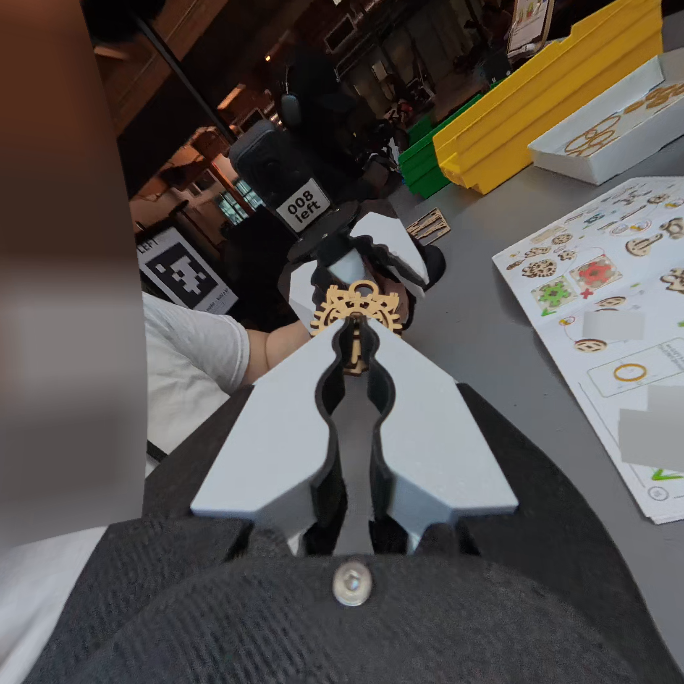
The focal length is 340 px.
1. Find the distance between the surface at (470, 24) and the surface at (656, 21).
Roughly 613.9 centimeters.
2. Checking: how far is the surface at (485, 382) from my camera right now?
Roughly 24.8 centimeters.
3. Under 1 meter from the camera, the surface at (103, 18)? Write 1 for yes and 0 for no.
0
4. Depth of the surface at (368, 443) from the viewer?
Roughly 28.2 centimeters.
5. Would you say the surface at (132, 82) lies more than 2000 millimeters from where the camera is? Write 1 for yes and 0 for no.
1
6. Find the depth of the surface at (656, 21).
Roughly 41.6 centimeters.
